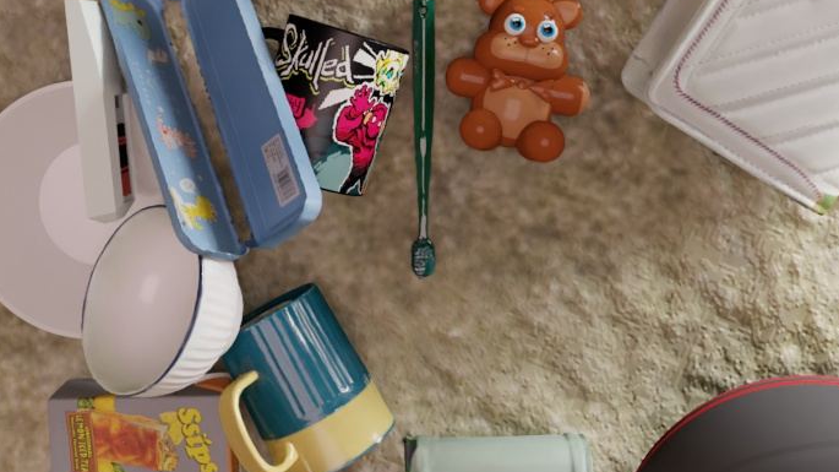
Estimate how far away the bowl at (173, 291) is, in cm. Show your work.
Endpoints: (162, 206), (162, 395)
Physical size ≈ 11.9 cm
Size in pixels = 395 - 206 = 189 px
Focal length ≈ 1120 px
Depth = focal length × physical size / size in pixels = 1120 × 11.9 / 189 = 70.5 cm
